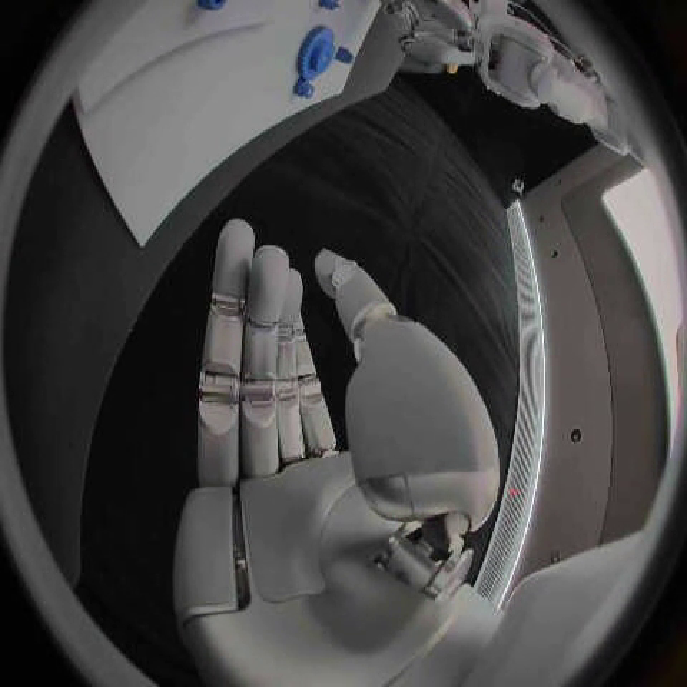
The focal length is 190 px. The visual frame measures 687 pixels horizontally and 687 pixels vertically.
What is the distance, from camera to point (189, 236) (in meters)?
0.178

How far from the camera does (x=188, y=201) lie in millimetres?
141

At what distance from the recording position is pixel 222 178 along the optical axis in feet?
0.561

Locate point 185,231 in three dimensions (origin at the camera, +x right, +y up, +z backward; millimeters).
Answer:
(-173, 103, -165)

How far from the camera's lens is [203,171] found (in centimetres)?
13.5

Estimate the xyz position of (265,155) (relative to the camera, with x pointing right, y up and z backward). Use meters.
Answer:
(-0.105, 0.221, -0.219)

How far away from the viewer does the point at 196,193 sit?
0.147 metres

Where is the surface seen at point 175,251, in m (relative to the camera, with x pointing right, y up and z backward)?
(-0.186, 0.085, -0.165)

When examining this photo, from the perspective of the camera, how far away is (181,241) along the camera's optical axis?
0.546 feet

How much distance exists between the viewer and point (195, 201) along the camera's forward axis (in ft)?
0.498

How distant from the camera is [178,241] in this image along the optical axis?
6.36 inches

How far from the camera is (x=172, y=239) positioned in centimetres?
15.0
